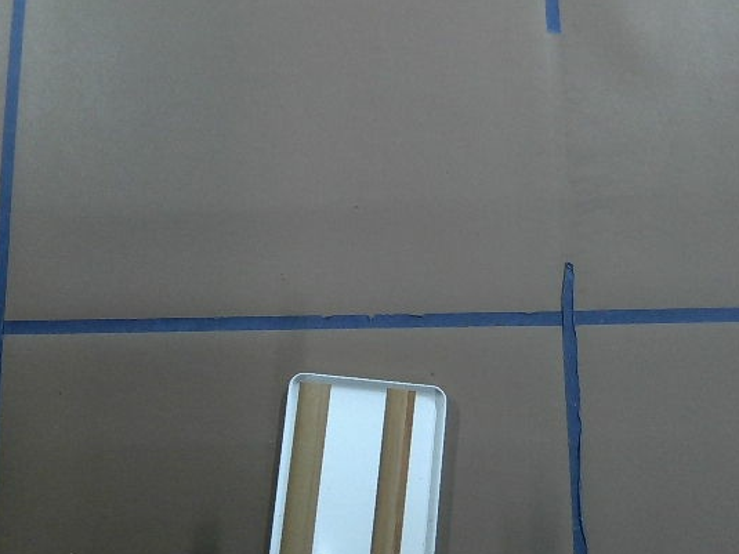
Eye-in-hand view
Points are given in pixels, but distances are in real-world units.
- spatial distance the spot at 604,187 to the spot at 452,524: 25 cm
- the spot at 229,503 ↔ the spot at 672,82 distance: 42 cm
- depth to the spot at 604,187: 45 cm
- nearer item, the spot at 404,51 vs the spot at 673,546: The spot at 673,546
- Distance (the spot at 673,546, the spot at 404,51): 38 cm
- sensor-to-spot at 162,524 distance: 43 cm
- depth to the spot at 672,82: 46 cm
